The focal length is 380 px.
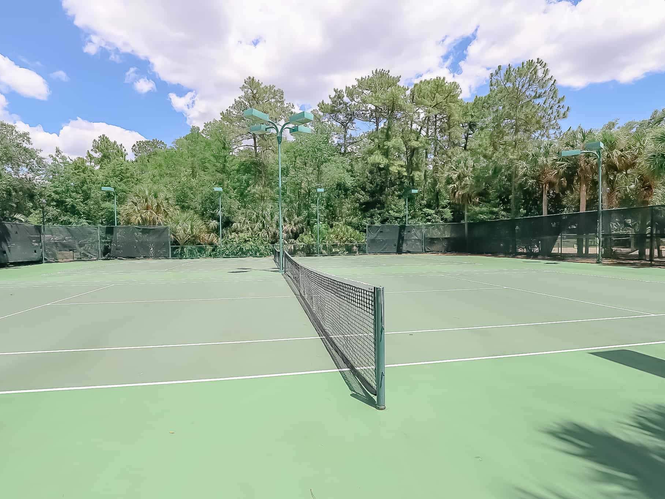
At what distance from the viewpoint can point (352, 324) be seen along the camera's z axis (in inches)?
230

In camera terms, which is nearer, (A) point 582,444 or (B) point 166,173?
(A) point 582,444

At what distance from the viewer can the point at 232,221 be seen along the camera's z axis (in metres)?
37.6

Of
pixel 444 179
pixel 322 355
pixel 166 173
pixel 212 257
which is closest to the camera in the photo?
pixel 322 355

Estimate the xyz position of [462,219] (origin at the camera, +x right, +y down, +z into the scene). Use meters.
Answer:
(14.41, -3.35, 42.83)

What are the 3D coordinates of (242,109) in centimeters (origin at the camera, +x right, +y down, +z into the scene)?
(-993, -1550, 4161)

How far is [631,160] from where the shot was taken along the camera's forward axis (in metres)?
24.5

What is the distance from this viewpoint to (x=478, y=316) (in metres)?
7.72

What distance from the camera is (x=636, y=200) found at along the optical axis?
26.6 meters

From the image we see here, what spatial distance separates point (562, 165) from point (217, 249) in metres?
27.4

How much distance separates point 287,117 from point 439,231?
21327mm

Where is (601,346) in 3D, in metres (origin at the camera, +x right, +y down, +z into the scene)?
(3.83, 1.38, 5.59)

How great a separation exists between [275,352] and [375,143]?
38.7 meters

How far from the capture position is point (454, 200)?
37176 millimetres

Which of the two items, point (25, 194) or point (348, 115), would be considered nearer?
point (25, 194)

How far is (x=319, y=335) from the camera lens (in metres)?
6.31

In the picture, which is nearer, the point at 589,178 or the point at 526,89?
the point at 589,178

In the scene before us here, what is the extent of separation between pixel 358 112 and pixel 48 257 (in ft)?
110

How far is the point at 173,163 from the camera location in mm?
49656

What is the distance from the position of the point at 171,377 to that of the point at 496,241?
31531mm

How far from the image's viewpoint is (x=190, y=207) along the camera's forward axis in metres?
41.5

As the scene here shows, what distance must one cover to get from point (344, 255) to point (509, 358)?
30.2 m

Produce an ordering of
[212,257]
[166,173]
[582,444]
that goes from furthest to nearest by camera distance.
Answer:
[166,173] → [212,257] → [582,444]
